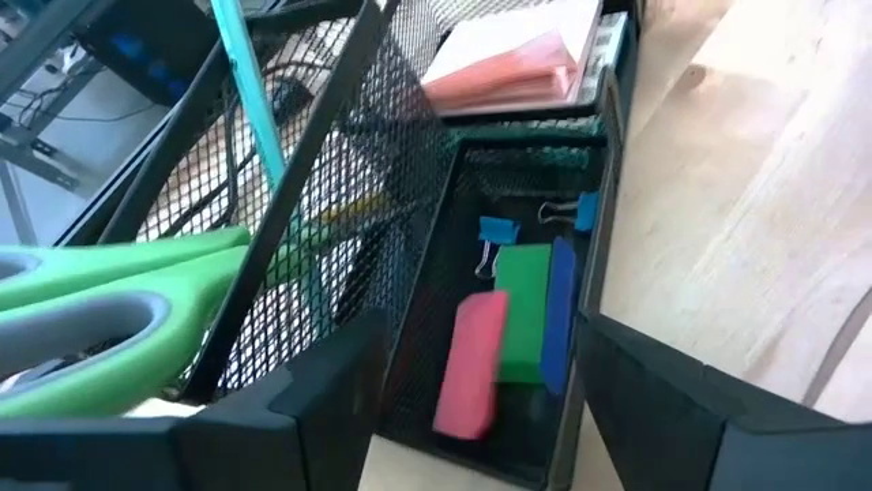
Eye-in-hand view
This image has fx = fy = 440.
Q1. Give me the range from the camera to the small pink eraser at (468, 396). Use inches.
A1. 5.6 inches

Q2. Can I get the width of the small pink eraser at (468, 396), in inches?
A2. 0.7 inches

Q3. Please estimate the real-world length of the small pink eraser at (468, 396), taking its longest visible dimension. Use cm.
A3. 4.9 centimetres

